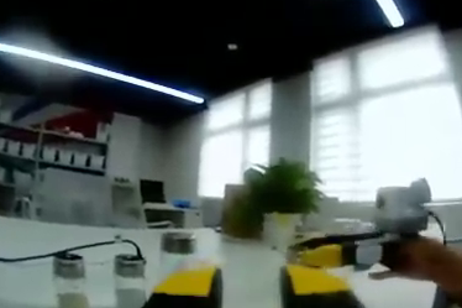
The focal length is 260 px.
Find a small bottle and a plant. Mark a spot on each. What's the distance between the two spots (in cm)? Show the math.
Small bottle: at (68, 265), depth ≈ 23.5 cm
Plant: at (283, 187), depth ≈ 109.6 cm
Gap across the image ≈ 36.2 cm
Depth gap = 109.6 - 23.5 = 86.1 cm
Distance = √(gap across the image² + depth gap²) = √(36.2² + 86.1²) = 93.4 cm
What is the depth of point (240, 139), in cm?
398.5
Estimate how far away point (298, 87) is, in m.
3.293
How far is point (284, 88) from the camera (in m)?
3.470
